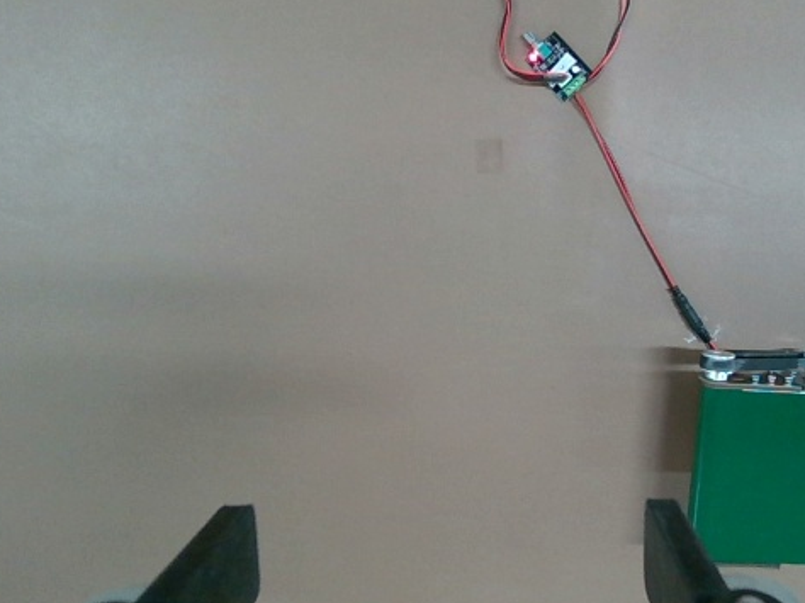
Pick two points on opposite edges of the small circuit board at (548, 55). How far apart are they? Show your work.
Actual size ≈ 6.5 cm
Edge pixels: (526, 33), (580, 88)
Size in the image = √((580 - 526)² + (88 - 33)²) = 77 px
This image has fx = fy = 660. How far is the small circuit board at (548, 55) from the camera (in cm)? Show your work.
Depth = focal length × actual size / size in the image = 660 × 6.5 / 77 = 55.7 cm
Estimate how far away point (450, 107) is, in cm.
56.3
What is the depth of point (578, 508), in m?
0.609
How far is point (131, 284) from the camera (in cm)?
56.2
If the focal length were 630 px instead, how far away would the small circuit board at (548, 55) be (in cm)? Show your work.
Depth = focal length × actual size / size in the image = 630 × 6.5 / 77 = 53.2 cm
